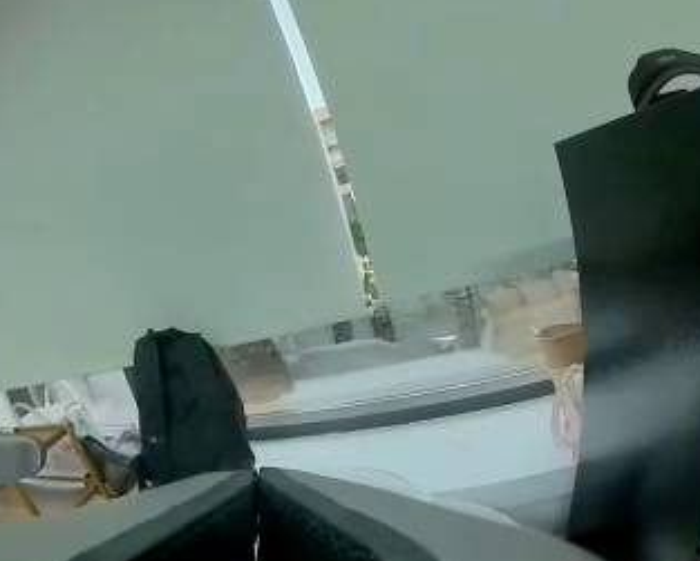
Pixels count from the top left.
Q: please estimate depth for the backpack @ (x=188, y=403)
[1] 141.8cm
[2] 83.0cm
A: 2
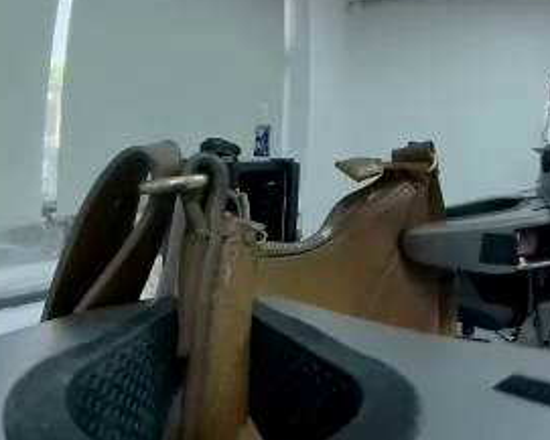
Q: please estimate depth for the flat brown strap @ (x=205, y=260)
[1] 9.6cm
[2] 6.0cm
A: 1
